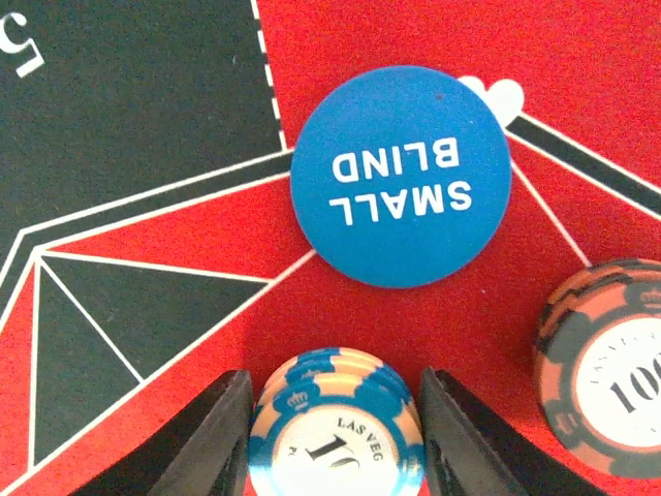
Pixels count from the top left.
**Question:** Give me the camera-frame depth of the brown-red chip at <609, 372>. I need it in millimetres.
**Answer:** 79 millimetres.

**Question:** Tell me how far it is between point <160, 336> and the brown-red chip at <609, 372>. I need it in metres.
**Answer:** 0.100 metres.

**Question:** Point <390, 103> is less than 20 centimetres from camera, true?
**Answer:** Yes.

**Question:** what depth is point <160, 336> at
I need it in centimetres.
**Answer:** 10.0 centimetres.

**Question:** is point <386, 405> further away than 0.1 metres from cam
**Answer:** No.

